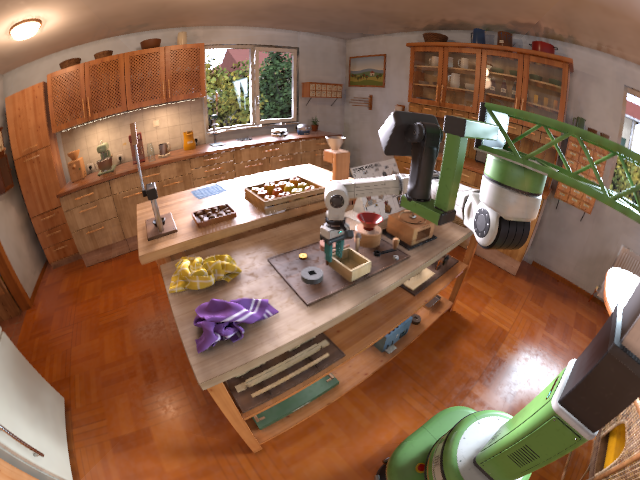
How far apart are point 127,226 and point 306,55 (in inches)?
129.44

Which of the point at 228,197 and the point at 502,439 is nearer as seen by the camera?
the point at 502,439

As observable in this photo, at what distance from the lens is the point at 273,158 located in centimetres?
307.2

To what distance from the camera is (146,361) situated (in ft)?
4.447

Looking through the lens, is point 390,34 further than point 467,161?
Yes

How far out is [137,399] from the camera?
1107 millimetres

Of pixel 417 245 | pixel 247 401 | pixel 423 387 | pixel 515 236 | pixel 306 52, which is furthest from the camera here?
pixel 306 52

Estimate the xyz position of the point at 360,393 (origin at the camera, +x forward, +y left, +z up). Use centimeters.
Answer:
(130.0, -22.6, -85.8)

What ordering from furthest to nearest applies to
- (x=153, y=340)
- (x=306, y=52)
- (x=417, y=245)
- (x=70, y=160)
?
(x=306, y=52), (x=70, y=160), (x=153, y=340), (x=417, y=245)

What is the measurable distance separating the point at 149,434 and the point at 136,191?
2.224 meters

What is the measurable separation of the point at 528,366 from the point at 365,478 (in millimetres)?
1336

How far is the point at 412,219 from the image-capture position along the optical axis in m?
1.159

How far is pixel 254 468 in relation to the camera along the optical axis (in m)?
0.900

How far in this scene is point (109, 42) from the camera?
167.4 cm

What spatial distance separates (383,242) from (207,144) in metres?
2.747

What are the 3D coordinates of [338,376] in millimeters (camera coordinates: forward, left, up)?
(1302, -100, -739)

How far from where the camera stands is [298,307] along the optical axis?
812 millimetres

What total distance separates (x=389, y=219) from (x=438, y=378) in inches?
40.45

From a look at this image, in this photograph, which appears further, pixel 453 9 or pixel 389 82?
pixel 389 82

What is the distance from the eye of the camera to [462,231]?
4.186 feet

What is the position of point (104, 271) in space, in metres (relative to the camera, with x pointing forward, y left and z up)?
(2.118, 2.255, -0.330)

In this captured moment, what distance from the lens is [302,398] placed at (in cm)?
115.3

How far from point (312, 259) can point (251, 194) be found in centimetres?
53.8
